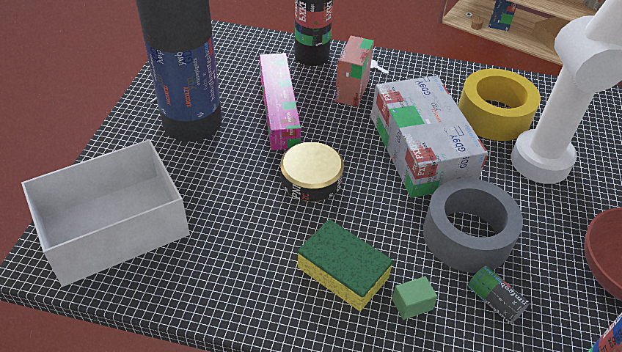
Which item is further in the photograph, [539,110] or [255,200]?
[539,110]

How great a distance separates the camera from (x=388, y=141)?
2.688 ft

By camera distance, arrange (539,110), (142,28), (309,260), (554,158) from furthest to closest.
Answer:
1. (539,110)
2. (554,158)
3. (142,28)
4. (309,260)

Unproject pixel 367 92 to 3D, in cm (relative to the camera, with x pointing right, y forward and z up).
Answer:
(9.0, 91.9, 13.5)

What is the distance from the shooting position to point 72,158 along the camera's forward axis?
1906 mm

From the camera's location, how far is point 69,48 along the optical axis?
2318mm

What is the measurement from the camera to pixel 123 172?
744mm

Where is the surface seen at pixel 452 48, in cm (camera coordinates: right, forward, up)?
(59.1, 240.2, 53.6)

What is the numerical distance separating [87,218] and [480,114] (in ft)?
1.832

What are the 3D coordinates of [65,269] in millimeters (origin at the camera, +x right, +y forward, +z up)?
(-277, 647, -105)

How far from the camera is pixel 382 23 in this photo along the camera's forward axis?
98.91 inches

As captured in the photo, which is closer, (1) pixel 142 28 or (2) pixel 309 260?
(2) pixel 309 260

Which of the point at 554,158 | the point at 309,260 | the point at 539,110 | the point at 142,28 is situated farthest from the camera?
the point at 539,110

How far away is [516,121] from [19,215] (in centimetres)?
150.7

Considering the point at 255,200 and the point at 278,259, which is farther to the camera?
the point at 255,200

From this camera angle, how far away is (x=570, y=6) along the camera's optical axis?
2.272 meters

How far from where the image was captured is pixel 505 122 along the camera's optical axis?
2.709 feet

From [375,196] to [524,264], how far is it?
0.674ft

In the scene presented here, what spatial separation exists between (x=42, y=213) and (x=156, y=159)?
0.157 meters

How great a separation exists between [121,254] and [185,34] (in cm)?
27.6

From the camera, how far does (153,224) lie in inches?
26.44

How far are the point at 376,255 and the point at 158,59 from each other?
1.207ft

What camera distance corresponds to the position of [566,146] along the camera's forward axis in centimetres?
76.8
